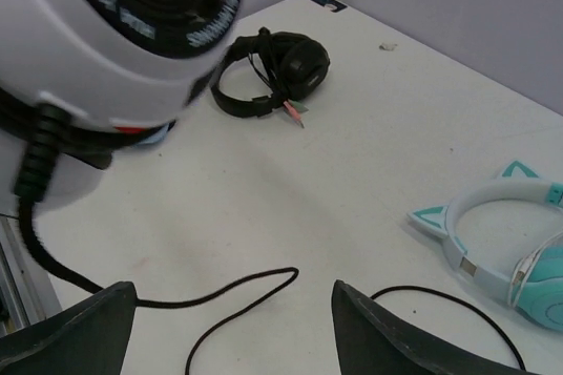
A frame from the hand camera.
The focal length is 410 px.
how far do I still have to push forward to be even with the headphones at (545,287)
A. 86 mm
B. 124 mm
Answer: B. 124 mm
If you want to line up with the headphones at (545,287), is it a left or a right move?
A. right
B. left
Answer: A. right
